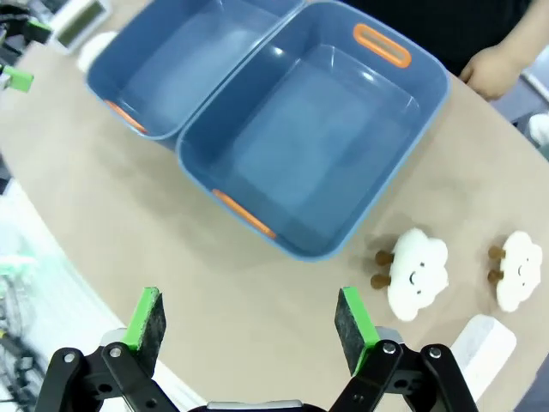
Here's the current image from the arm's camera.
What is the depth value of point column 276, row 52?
Around 0.347 metres.
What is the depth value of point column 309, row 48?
Around 0.396 metres.
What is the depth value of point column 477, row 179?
Around 0.359 metres.
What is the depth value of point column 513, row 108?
Around 1.141 metres.
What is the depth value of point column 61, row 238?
Around 0.421 metres.
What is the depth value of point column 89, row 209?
Around 0.419 metres.
